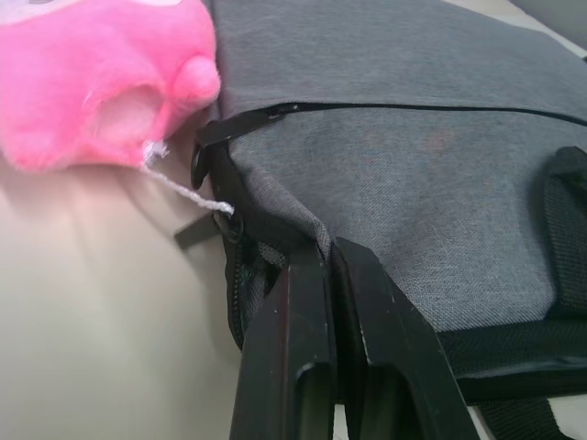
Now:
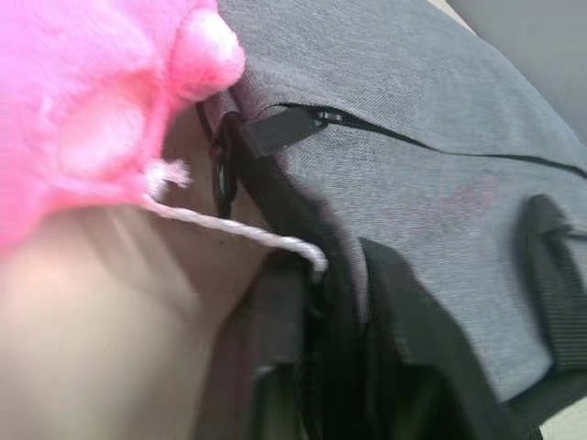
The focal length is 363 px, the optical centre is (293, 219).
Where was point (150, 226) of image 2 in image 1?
[177, 245]
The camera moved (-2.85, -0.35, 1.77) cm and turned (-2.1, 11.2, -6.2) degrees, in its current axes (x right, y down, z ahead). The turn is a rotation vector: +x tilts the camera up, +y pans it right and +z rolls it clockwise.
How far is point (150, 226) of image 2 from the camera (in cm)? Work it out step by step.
Match in image 1: (177, 245)
Lens distortion: small
With the camera's turn undone = (177, 245) rotated by (2.1, -11.2, 6.2) degrees = (91, 216)
Disparity in x = 91 - 150 = -59 px
Pixels from centre = 91 - 293 = -202 px
Depth = (focal length × move right - pixels from centre × move ahead) / disparity = (363 × (-2.85) - (-202) × 1.77) / (-59) = (-1034.55 - (-357.54)) / (-59) = -677.01 / (-59) = 11.5 cm
